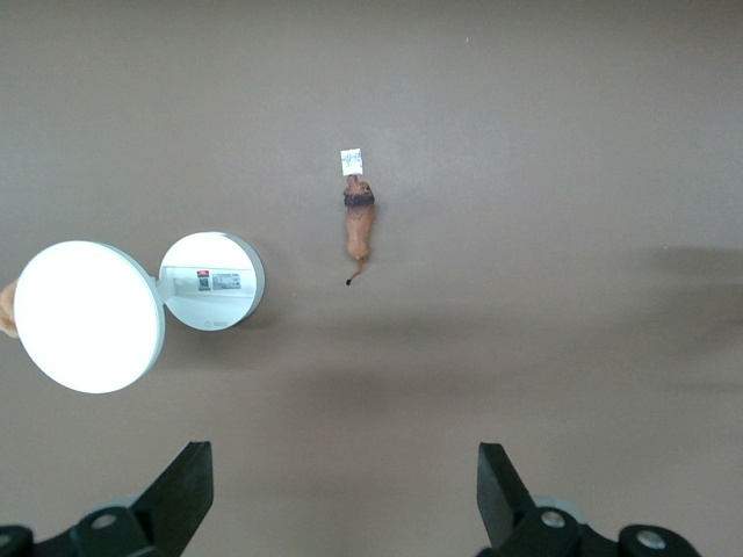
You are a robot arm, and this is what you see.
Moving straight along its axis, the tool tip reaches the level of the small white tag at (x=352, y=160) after 39.3 cm.
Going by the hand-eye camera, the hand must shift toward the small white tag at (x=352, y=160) up.
